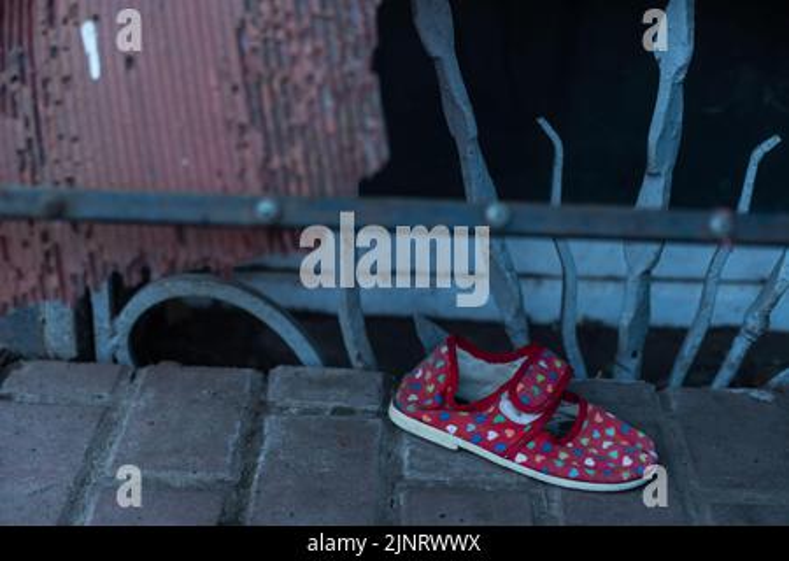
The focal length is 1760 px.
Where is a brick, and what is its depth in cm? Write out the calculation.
Location: (186, 421)
Opposite edges: (109, 474), (258, 374)
Size in pixels = √((258 - 109)² + (474 - 374)²) = 179 px
Actual size ≈ 11.1 cm
Depth = focal length · actual size / size in pixels = 1760 · 11.1 / 179 = 109.1 cm
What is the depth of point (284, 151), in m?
0.862
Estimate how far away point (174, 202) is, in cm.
83.3
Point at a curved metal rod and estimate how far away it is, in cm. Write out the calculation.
Location: (565, 263)
Opposite edges: (544, 118), (577, 377)
Size in pixels = √((577 - 544)² + (377 - 118)²) = 261 px
Actual size ≈ 16.7 cm
Depth = focal length · actual size / size in pixels = 1760 · 16.7 / 261 = 112.6 cm
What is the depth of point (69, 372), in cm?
113.0
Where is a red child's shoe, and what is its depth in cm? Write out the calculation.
Location: (519, 418)
Opposite edges: (407, 376), (653, 463)
Size in pixels = √((653 - 407)² + (463 - 376)²) = 261 px
Actual size ≈ 15.7 cm
Depth = focal length · actual size / size in pixels = 1760 · 15.7 / 261 = 105.9 cm
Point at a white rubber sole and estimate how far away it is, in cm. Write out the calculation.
Location: (500, 460)
Opposite edges: (391, 421), (646, 482)
Size in pixels = √((646 - 391)² + (482 - 421)²) = 262 px
Actual size ≈ 15.9 cm
Depth = focal length · actual size / size in pixels = 1760 · 15.9 / 262 = 106.8 cm
